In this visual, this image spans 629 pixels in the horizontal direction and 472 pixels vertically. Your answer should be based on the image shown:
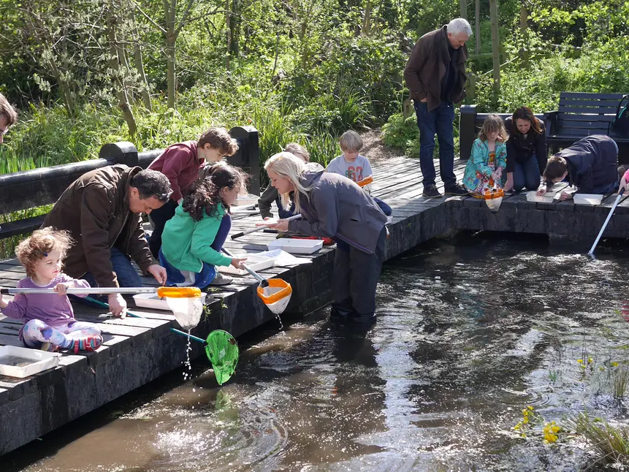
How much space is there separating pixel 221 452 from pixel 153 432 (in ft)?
1.48

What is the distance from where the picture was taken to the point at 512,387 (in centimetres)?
489

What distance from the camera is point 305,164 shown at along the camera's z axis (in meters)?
6.09

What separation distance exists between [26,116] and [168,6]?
3714mm

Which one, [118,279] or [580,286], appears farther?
[580,286]

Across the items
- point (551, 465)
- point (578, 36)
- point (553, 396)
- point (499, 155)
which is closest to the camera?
point (551, 465)

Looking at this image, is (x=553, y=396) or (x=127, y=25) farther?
(x=127, y=25)

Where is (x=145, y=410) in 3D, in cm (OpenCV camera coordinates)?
(-92, 95, 486)

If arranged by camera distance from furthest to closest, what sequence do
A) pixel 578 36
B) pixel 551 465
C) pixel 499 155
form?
pixel 578 36
pixel 499 155
pixel 551 465

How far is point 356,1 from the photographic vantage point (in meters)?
19.8

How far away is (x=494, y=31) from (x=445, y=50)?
5666 mm

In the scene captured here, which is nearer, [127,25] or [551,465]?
[551,465]

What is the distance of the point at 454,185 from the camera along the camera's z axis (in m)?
9.16

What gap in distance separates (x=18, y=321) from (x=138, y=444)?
4.04ft

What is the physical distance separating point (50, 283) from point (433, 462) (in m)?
2.19

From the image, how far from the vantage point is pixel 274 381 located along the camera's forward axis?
518 centimetres

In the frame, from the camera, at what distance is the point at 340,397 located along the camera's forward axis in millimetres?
4881

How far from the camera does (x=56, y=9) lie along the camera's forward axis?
11.9 m

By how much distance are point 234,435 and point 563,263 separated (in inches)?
170

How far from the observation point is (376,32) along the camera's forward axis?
16.6m

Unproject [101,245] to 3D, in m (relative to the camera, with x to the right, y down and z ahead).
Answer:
(-1.24, 0.06, 5.20)

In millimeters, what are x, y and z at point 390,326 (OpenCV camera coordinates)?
(532, 631, 6147)

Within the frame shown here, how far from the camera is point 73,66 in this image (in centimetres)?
1382
